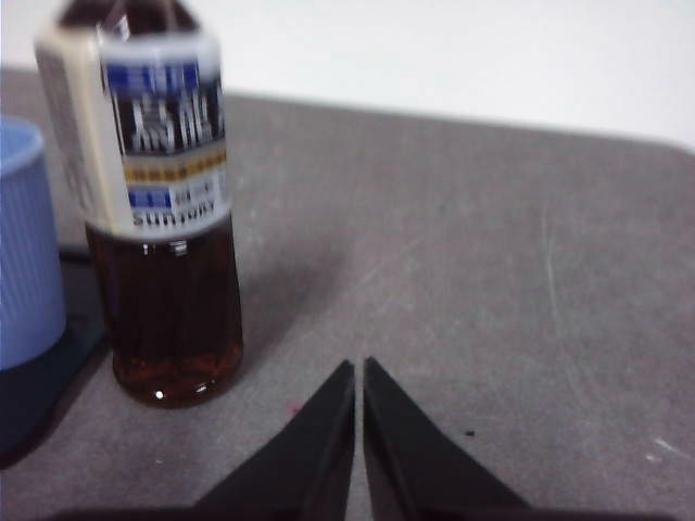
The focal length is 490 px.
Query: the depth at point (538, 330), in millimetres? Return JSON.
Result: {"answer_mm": 317}
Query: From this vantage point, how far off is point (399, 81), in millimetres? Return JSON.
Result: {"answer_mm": 646}
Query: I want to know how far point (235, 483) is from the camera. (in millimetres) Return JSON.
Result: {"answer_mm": 72}
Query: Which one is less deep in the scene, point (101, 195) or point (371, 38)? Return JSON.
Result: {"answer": "point (101, 195)"}
